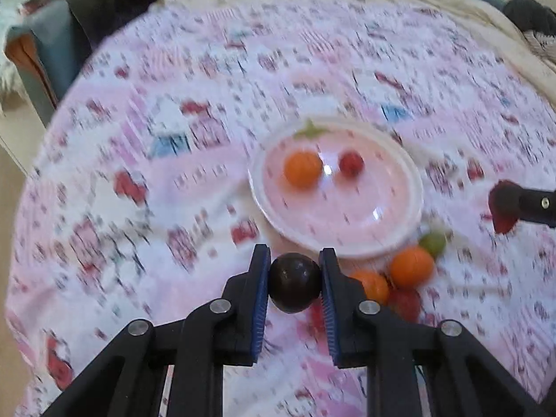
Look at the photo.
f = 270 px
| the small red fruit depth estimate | 0.31 metres |
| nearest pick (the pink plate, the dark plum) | the dark plum |
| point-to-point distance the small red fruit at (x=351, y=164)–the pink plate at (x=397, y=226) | 0.09 metres |
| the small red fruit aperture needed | 0.03 metres |
